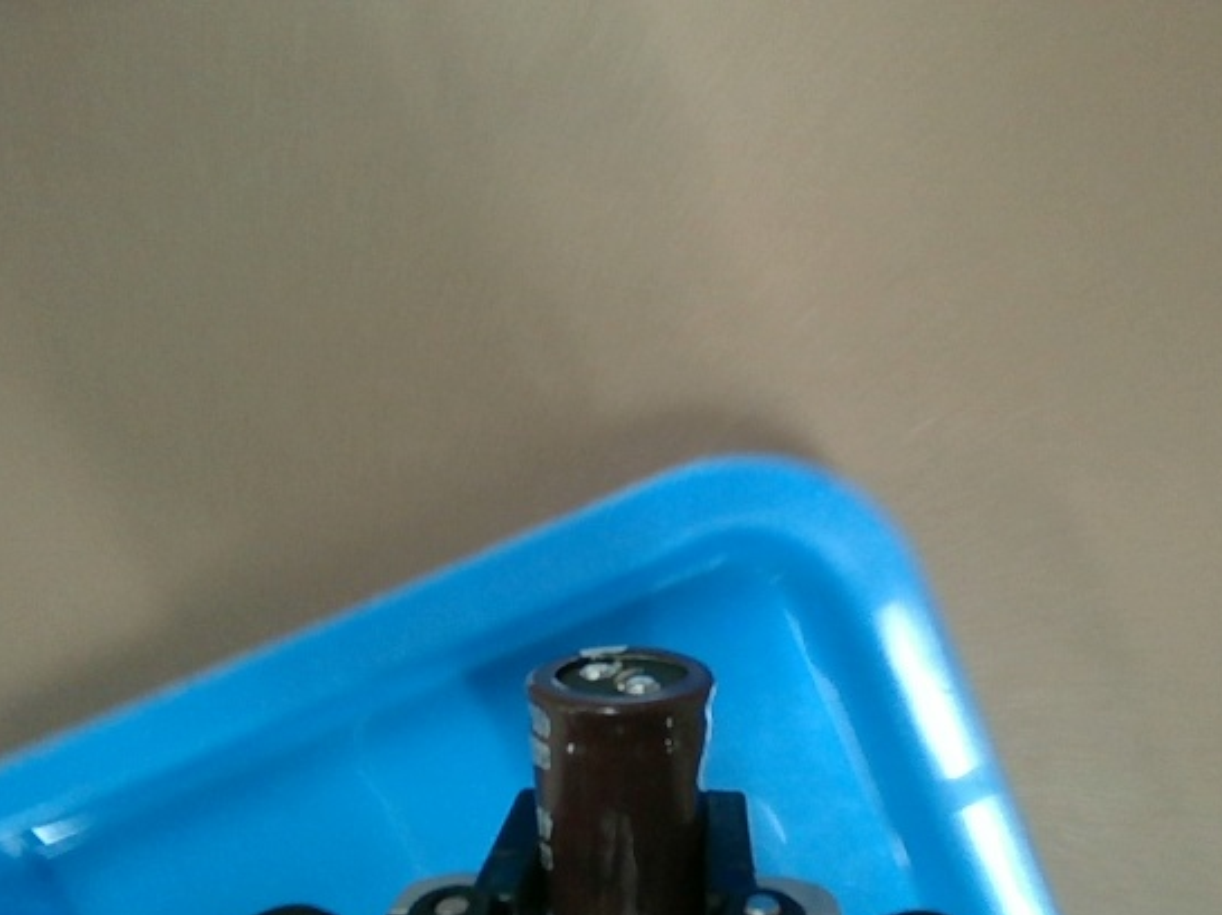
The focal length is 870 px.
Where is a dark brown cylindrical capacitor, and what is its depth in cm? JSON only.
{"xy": [618, 714], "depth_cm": 12.6}
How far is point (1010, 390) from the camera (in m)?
0.188
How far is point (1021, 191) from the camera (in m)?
0.182
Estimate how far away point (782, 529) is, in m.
0.159
